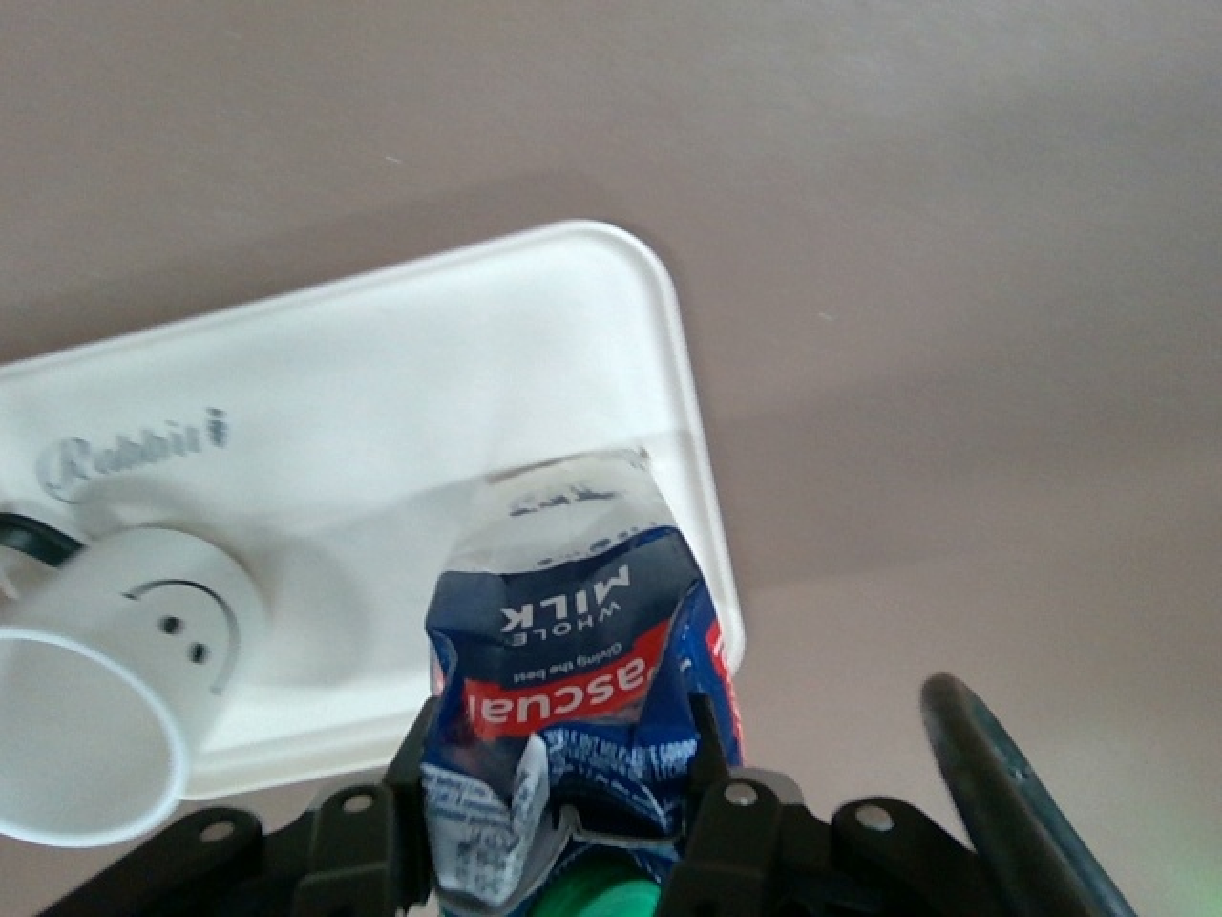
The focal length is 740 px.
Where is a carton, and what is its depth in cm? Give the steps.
Location: (573, 640)
Edges: (438, 705), (722, 655)
Size in pixels = sqrt((722 - 438)^2 + (705 - 655)^2) = 288 px
True size ≈ 5.9 cm
Depth = focal length * true size / size in pixels = 740 * 5.9 / 288 = 15.2 cm
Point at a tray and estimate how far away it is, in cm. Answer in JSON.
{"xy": [382, 383], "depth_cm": 29.5}
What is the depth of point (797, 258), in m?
0.285
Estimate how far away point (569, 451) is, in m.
0.307
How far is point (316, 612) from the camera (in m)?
0.332
